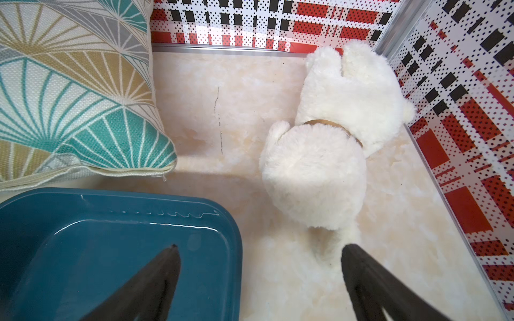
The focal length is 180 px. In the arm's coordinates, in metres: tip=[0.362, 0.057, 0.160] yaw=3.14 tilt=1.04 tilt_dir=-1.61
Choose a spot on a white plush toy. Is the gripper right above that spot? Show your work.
White plush toy: at (320, 166)
Where the gripper would land: (251, 272)
Error right in the picture ≈ 0.062 m
Error up in the picture ≈ 0.080 m
Picture right, in the arm's axes = (cos(yaw), sin(yaw)) = (cos(3.14), sin(3.14)) = (-1.000, 0.002)
Picture up, in the arm's axes = (-sin(yaw), cos(yaw)) = (-0.002, -1.000)
Move = error right × picture right + error up × picture up = 0.062 × (-1.000, 0.002) + 0.080 × (-0.002, -1.000) = (-0.062, -0.080) m
Target = tip + move = (0.362, 0.057) + (-0.062, -0.080) = (0.300, -0.023) m
Distance to move = √((-0.062)² + (-0.080)²) = 0.101 m
Lined up (within 0.02 m)? 0.101 ≥ 0.02, so no
